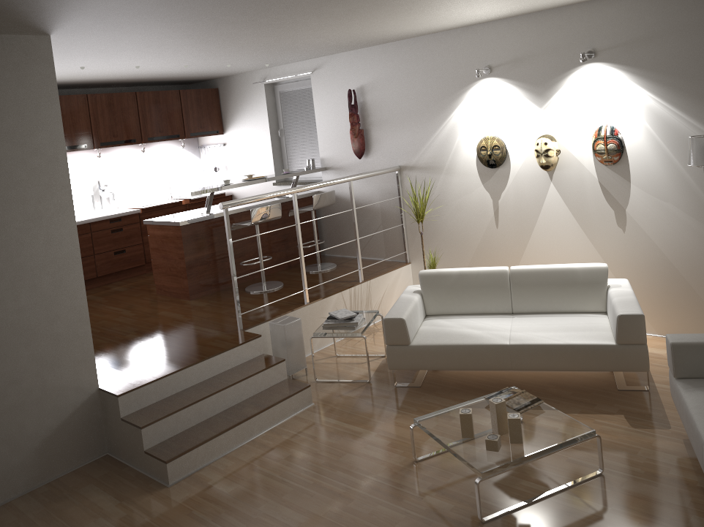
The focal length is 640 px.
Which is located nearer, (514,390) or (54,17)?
(54,17)

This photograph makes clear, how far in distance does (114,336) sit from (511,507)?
3555 millimetres

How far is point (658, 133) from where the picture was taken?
195 inches

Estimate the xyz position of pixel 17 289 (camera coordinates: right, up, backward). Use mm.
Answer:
(-2053, -155, -4015)

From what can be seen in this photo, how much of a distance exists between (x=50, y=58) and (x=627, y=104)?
4.32 meters

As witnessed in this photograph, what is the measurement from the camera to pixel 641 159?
16.7 ft

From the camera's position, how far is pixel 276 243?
7.23 metres

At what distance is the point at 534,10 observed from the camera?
523 centimetres

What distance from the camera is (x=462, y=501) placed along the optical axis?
3.59m

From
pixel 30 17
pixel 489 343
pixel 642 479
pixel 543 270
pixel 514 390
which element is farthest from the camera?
pixel 543 270

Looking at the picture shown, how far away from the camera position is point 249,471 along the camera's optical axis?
414 centimetres

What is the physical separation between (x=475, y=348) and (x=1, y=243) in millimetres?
3156

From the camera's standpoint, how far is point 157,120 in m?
7.84

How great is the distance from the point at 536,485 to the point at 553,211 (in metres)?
2.76

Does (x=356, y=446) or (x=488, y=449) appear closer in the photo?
(x=488, y=449)

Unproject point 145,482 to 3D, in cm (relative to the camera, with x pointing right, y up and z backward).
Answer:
(-125, -130, -416)

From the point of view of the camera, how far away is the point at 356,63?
6785mm

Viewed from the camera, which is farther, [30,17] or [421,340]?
[421,340]

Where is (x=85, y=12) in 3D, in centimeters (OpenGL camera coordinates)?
(-148, 139, -340)

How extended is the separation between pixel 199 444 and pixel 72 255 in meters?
1.46

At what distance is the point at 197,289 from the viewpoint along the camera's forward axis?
6.51 m

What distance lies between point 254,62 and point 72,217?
3.39 meters

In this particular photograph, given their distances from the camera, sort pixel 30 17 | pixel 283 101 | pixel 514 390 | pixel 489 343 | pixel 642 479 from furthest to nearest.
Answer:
pixel 283 101 → pixel 489 343 → pixel 514 390 → pixel 642 479 → pixel 30 17
